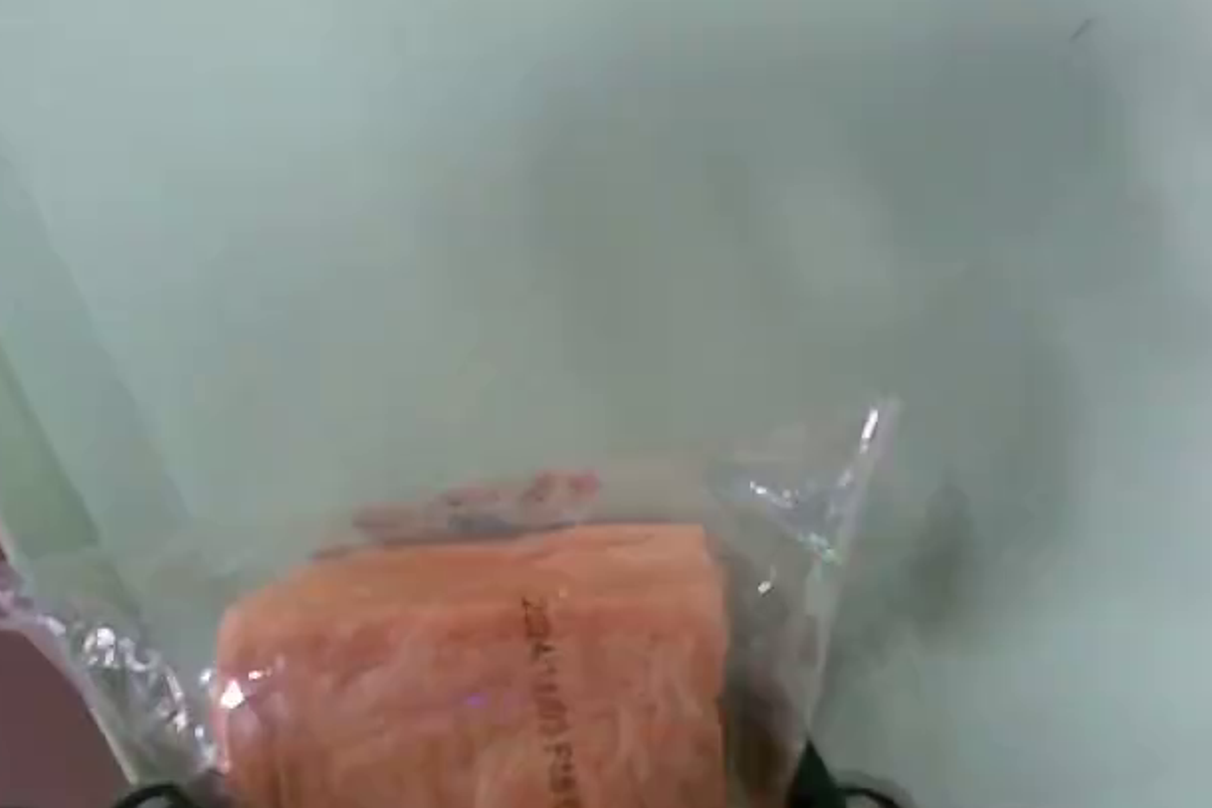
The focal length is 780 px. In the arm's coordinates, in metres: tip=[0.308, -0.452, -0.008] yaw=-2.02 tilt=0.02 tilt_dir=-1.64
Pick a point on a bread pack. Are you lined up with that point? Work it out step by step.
Bread pack: pixel (486, 707)
Where the gripper would land: (537, 699)
Error right in the image: about -0.004 m
Error up in the image: about 0.022 m
Image right, in the arm's axes = (cos(yaw), sin(yaw)) = (cos(-2.02), sin(-2.02)) = (-0.434, -0.901)
Image up, in the arm's axes = (-sin(yaw), cos(yaw)) = (0.901, -0.434)
Move = error right * image right + error up * image up = -0.004 * (-0.434, -0.901) + 0.022 * (0.901, -0.434) = (0.022, -0.006) m
New position = tip + move = (0.308, -0.452) + (0.022, -0.006) = (0.330, -0.458) m
Length of the move = sqrt(0.022^2 + (-0.006)^2) = 0.023 m
Lined up (within 0.02 m)? 0.023 >= 0.02, so no
